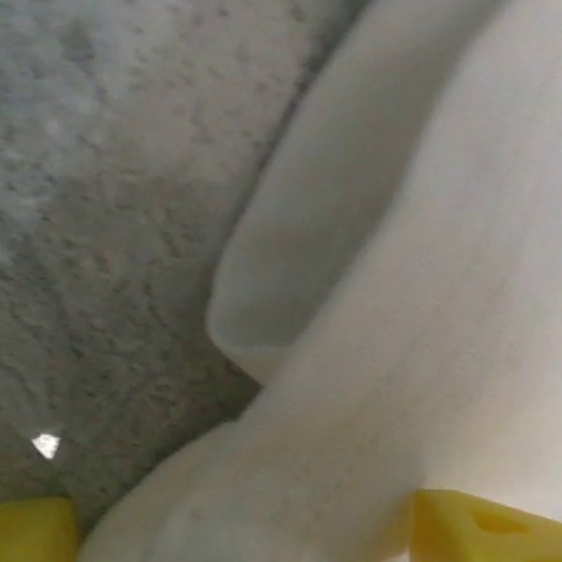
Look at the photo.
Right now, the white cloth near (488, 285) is 5.0 cm from the gripper tips.
